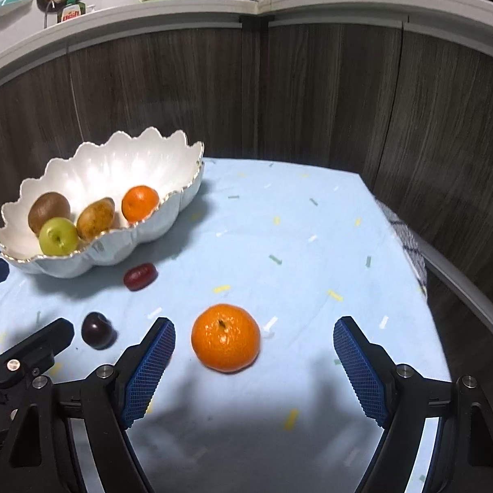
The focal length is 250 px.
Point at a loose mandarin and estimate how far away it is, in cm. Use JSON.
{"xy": [225, 336], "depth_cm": 14.6}
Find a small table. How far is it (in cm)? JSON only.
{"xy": [291, 224], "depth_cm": 27.7}
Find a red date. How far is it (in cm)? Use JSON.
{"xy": [140, 276], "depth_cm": 20.8}
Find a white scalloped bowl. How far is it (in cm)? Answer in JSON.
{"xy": [103, 167], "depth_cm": 33.3}
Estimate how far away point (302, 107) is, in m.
0.451
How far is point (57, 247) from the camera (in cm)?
19.7
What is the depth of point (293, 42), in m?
0.374
